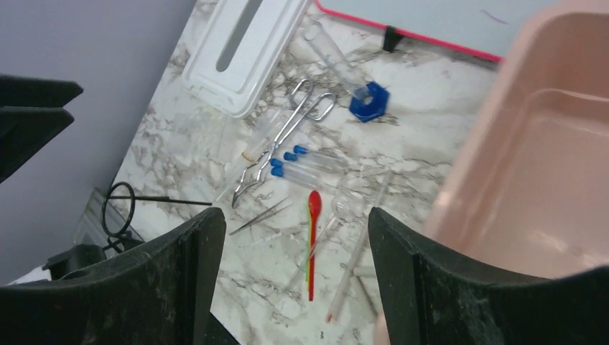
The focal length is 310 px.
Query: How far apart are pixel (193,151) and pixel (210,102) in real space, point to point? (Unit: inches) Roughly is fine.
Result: ~4 inches
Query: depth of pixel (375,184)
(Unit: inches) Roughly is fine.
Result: ~16 inches
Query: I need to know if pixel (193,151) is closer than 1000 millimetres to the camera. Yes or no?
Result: yes
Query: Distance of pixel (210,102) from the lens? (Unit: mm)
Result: ~571 millimetres
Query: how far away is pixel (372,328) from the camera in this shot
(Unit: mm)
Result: ~364 millimetres
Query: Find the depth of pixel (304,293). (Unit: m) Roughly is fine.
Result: ~0.42 metres
